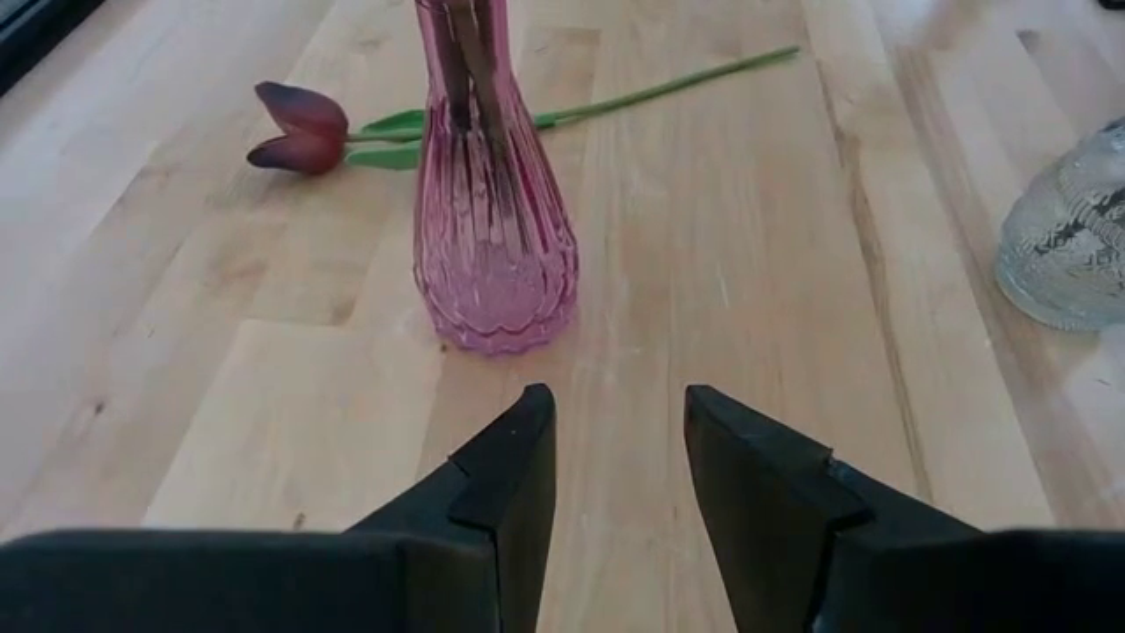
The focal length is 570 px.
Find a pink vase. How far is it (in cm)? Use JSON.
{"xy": [494, 236], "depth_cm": 20.2}
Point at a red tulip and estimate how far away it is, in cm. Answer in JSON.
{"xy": [306, 150], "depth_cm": 29.0}
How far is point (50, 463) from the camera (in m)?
0.213
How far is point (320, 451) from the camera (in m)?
0.217
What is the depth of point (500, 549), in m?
0.062
